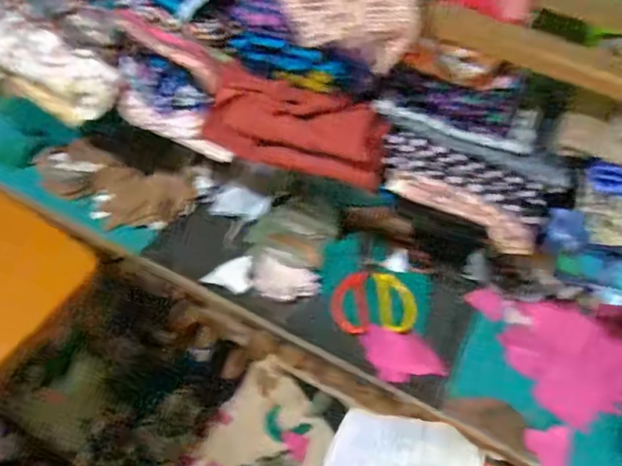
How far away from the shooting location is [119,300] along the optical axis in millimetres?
1305

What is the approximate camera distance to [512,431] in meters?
0.80

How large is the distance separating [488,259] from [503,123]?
1.344 ft

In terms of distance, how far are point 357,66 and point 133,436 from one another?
3.626 ft

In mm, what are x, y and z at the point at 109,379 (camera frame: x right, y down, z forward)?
(-496, 362, 1303)

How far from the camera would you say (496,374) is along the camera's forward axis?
835 mm

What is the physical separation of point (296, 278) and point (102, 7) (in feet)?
1.57

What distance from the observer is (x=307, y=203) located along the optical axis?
0.92 metres

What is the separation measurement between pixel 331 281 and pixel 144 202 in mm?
439

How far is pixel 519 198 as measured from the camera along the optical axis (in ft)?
2.02

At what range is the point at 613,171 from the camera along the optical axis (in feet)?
1.84

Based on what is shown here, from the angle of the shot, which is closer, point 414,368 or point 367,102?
point 367,102

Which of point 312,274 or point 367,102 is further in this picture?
point 312,274

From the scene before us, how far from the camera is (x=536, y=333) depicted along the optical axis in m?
0.90

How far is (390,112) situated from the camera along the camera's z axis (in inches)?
24.29

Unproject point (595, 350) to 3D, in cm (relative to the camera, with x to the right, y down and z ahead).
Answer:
(46.0, 19.1, 85.9)

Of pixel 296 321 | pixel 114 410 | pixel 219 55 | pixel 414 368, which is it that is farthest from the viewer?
pixel 114 410

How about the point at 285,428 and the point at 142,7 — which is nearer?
the point at 142,7

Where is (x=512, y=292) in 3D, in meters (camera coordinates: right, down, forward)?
(0.355, 0.104, 0.931)

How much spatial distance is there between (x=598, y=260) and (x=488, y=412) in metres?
0.34

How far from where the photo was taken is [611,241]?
556 millimetres

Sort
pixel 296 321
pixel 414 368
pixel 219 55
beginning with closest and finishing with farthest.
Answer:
pixel 219 55 < pixel 414 368 < pixel 296 321

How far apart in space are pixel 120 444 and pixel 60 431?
0.463ft
